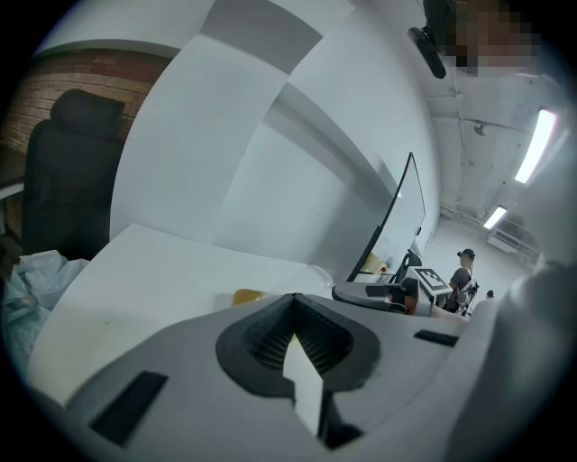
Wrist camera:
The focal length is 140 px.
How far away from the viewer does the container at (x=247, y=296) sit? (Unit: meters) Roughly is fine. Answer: Looks like 0.29 m.
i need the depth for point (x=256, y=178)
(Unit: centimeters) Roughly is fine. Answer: Around 64 cm.
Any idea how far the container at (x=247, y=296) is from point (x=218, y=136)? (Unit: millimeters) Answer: About 472 mm, straight-line.
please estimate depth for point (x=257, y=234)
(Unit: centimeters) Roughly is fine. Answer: Point (x=257, y=234) sits about 75 cm away.
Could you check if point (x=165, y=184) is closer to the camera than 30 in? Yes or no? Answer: yes
